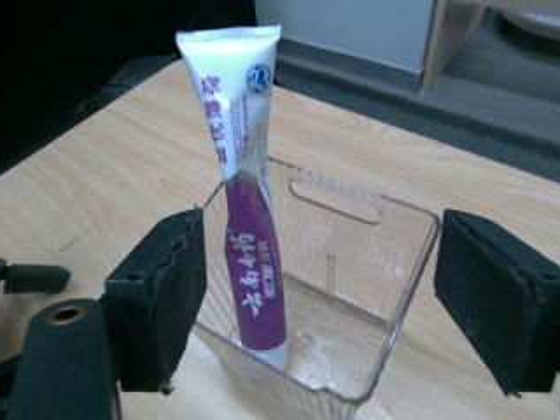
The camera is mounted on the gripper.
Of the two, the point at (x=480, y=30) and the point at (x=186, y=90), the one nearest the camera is the point at (x=186, y=90).
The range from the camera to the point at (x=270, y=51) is 16.6 cm.
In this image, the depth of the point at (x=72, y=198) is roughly 37.3 cm.
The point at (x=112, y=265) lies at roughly 31.8 cm from the camera.
